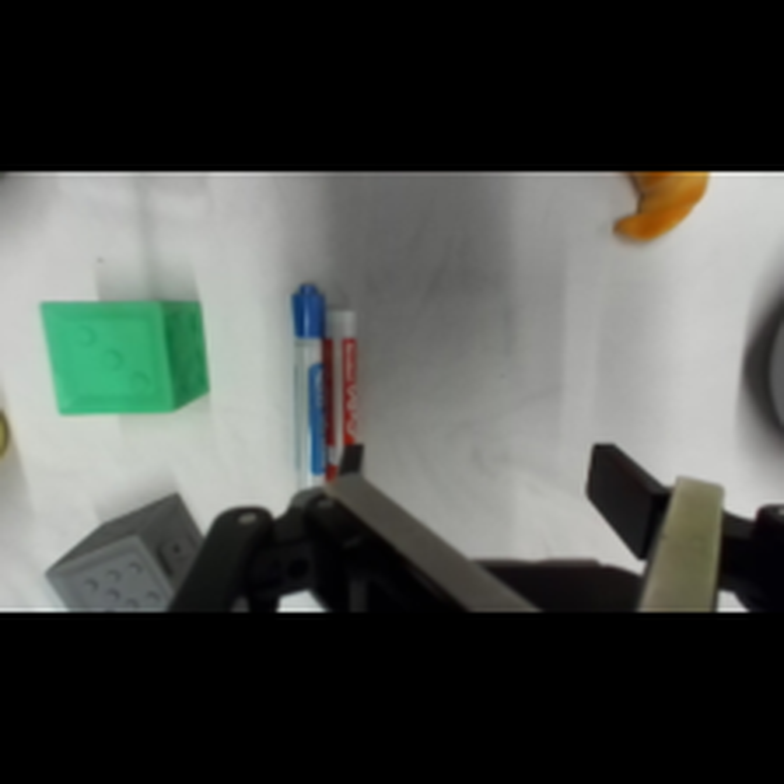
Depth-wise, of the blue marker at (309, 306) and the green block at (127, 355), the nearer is the green block.
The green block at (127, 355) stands 5.0 cm high.
